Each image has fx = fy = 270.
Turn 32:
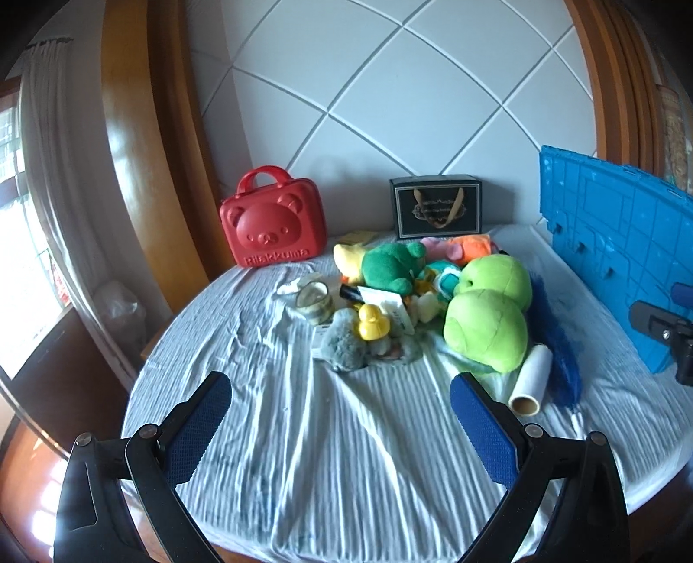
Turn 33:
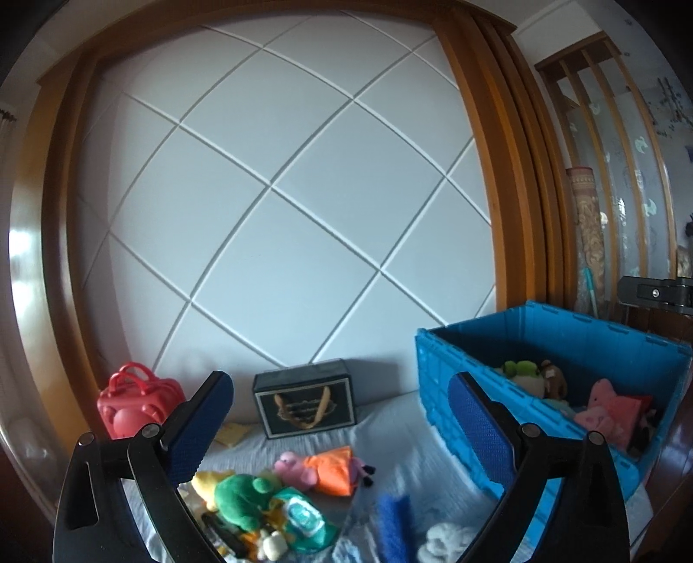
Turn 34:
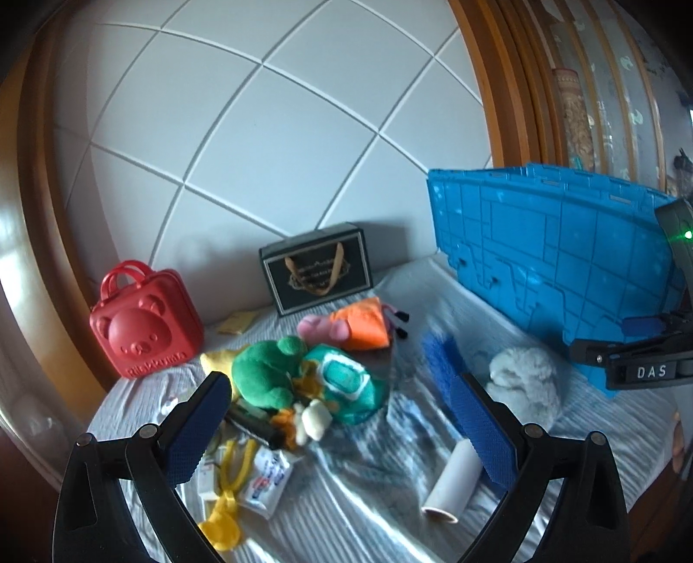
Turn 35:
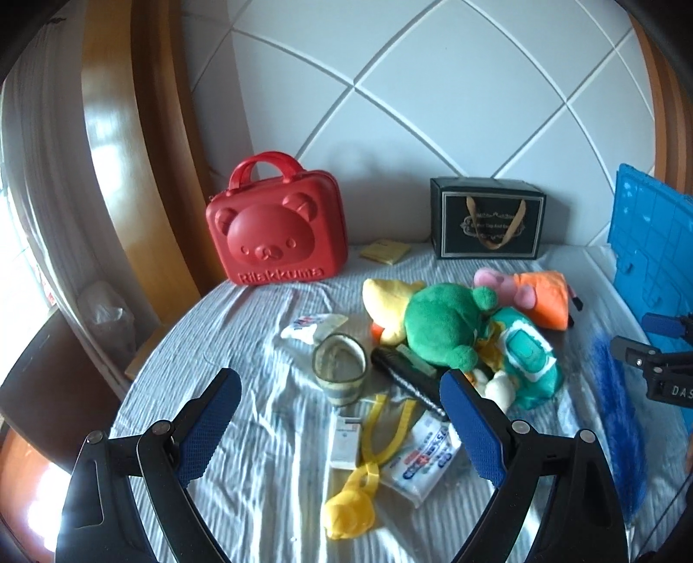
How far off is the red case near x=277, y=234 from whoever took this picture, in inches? 20.2 inches
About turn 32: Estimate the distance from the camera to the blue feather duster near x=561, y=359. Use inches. 11.3 inches
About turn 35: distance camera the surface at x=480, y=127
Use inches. 20.1 inches
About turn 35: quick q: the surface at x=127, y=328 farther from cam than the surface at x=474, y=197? yes
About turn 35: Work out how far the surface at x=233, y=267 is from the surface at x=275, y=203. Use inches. 7.7 inches
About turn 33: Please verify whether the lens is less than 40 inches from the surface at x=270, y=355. yes
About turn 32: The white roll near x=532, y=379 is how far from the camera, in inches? 10.9 inches
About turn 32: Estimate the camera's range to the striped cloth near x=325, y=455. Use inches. 11.7 inches
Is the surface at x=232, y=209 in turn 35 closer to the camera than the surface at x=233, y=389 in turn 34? no
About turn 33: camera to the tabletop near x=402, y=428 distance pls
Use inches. 27.2 inches
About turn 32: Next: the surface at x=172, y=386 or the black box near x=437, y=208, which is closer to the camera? the surface at x=172, y=386
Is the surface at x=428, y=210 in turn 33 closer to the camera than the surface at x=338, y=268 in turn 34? no
